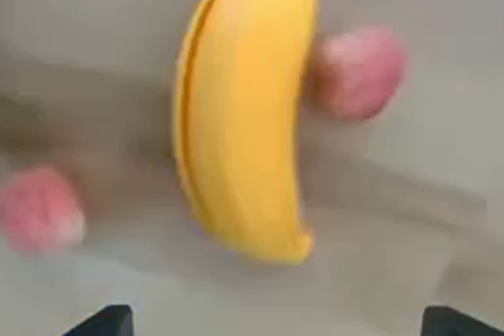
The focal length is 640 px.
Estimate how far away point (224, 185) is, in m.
0.18
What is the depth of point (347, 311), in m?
0.23
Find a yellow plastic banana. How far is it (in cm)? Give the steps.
Location: (248, 100)
Edges: (172, 98), (300, 102)
Size in the image = √((300 − 172)² + (102 − 98)²) = 128 px
Actual size ≈ 3.7 cm
Distance = focal length × actual size / size in the image = 640 × 3.7 / 128 = 18.5 cm
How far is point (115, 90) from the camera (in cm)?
20.0
